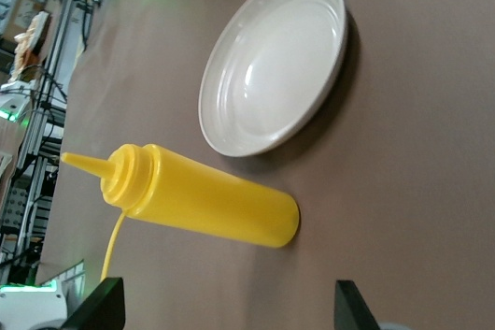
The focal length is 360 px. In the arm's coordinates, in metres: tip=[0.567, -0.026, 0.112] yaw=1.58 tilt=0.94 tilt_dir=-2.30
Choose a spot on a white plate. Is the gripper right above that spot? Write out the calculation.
White plate: pixel (274, 64)
Going straight down, the gripper lands at: (364, 299)
Offset right in the picture ≈ -0.063 m
Offset up in the picture ≈ 0.233 m
Picture right, in the arm's axes = (cos(yaw), sin(yaw)) = (cos(1.58), sin(1.58)) = (-0.009, 1.000)
Picture up, in the arm's axes = (-sin(yaw), cos(yaw)) = (-1.000, -0.009)
Move = offset right × picture right + offset up × picture up = -0.063 × (-0.009, 1.000) + 0.233 × (-1.000, -0.009) = (-0.232, -0.065) m
Target = tip + move = (0.567, -0.026) + (-0.232, -0.065) = (0.335, -0.091) m
Distance to move = √((-0.232)² + (-0.065)²) = 0.241 m
Lined up (within 0.02 m)? 0.241 ≥ 0.02, so no
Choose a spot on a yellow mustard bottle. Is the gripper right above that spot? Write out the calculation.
Yellow mustard bottle: pixel (157, 185)
Going straight down, the gripper lands at: (364, 299)
Offset right in the picture ≈ -0.043 m
Offset up in the picture ≈ 0.058 m
Picture right, in the arm's axes = (cos(yaw), sin(yaw)) = (cos(1.58), sin(1.58)) = (-0.009, 1.000)
Picture up, in the arm's axes = (-sin(yaw), cos(yaw)) = (-1.000, -0.009)
Move = offset right × picture right + offset up × picture up = -0.043 × (-0.009, 1.000) + 0.058 × (-1.000, -0.009) = (-0.058, -0.044) m
Target = tip + move = (0.567, -0.026) + (-0.058, -0.044) = (0.509, -0.070) m
Distance to move = √((-0.058)² + (-0.044)²) = 0.073 m
Lined up (within 0.02 m)? 0.073 ≥ 0.02, so no
